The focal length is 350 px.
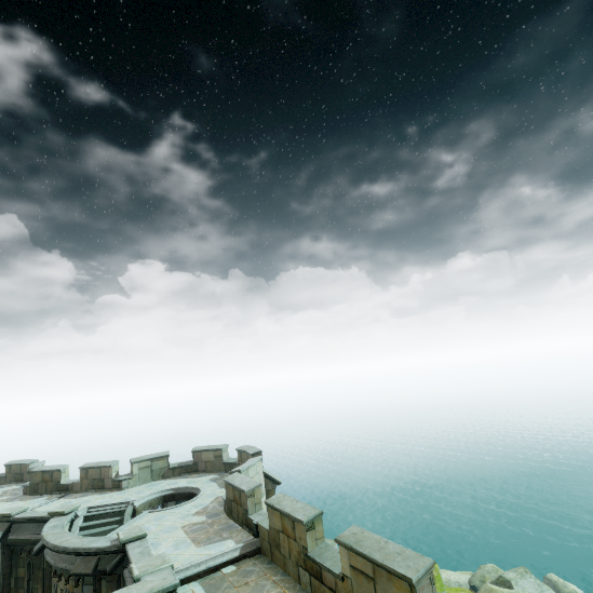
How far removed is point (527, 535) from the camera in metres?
54.2

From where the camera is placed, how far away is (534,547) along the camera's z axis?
1911 inches

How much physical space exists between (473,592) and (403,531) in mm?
39542

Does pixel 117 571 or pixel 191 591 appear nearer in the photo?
pixel 191 591

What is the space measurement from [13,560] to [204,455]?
997cm

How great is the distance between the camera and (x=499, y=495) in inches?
2780

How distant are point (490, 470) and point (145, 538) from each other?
8912 cm

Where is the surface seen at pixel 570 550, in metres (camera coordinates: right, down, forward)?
(43.18, 40.65, 53.31)

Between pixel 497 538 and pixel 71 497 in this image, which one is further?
pixel 497 538

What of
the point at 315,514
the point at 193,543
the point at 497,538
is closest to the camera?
the point at 315,514

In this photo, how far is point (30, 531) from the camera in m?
16.3

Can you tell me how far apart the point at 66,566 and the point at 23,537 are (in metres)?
6.17

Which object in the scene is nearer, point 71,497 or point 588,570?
point 71,497

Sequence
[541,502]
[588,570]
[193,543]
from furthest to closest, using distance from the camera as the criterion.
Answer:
[541,502] > [588,570] > [193,543]

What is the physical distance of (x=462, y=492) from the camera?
230ft

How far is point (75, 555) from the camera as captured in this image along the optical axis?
1229cm

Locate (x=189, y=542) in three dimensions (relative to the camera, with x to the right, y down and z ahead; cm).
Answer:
(-382, 891, 1193)

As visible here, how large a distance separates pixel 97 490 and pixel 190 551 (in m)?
12.2

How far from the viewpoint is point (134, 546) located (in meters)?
11.8

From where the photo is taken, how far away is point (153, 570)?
9.79m

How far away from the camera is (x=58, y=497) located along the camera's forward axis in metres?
19.4

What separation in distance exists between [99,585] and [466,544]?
185 ft

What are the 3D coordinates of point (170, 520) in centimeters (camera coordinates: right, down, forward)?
(-537, 965, 1424)
